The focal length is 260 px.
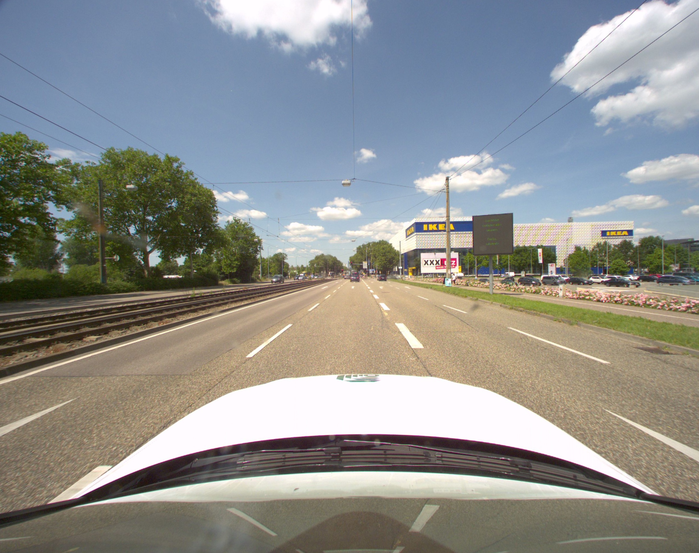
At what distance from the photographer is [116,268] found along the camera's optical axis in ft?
96.7

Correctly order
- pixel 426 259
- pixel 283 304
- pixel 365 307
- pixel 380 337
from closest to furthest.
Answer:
pixel 380 337 → pixel 365 307 → pixel 283 304 → pixel 426 259

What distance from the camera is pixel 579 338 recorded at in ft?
20.6

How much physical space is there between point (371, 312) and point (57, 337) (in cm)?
929

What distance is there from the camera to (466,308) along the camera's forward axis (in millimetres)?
11655

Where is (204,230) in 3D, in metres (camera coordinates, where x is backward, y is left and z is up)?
(-44.37, 25.36, 7.49)

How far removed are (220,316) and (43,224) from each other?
2357 centimetres

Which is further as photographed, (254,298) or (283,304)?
(254,298)

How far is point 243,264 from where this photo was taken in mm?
62777

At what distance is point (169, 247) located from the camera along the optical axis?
38793 millimetres

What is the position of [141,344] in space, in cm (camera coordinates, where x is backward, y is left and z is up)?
(-595, 485, -157)

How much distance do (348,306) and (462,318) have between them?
5.48 m

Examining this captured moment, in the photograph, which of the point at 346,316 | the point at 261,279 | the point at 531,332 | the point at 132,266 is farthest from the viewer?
the point at 261,279

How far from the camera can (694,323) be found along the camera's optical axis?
741cm

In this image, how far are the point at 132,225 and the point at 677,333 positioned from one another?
39539 millimetres

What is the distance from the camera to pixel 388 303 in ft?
45.7

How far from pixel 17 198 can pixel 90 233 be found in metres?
14.6

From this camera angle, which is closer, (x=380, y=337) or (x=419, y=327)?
(x=380, y=337)

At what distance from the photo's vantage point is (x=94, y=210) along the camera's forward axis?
28588mm

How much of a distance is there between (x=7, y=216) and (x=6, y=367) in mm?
24651

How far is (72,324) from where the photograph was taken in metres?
8.30

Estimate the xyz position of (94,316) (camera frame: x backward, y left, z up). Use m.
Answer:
(-9.99, 9.92, -1.55)

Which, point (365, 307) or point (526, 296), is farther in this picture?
point (526, 296)
